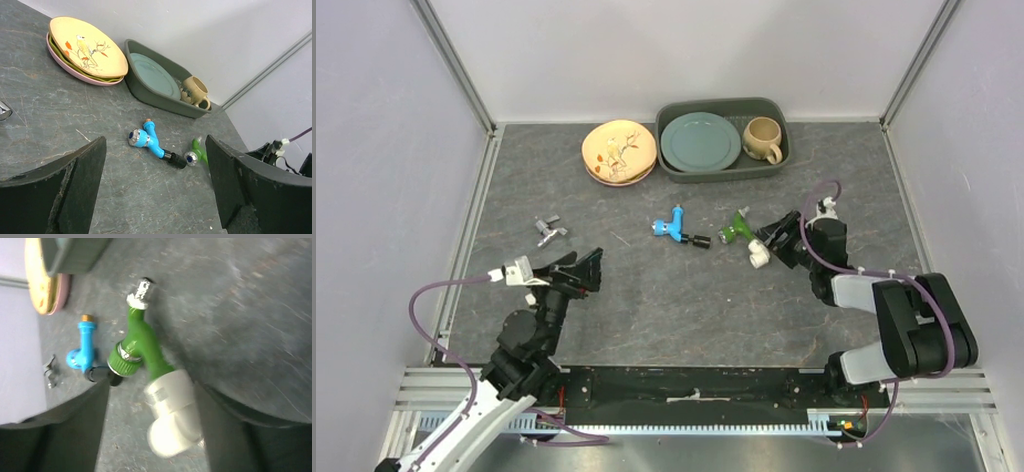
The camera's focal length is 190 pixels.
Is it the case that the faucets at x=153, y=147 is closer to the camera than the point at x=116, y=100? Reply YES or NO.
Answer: YES
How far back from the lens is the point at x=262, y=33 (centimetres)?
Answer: It's about 77.0 cm away.
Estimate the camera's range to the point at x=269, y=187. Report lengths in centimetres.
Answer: I'd estimate 6.6 cm.
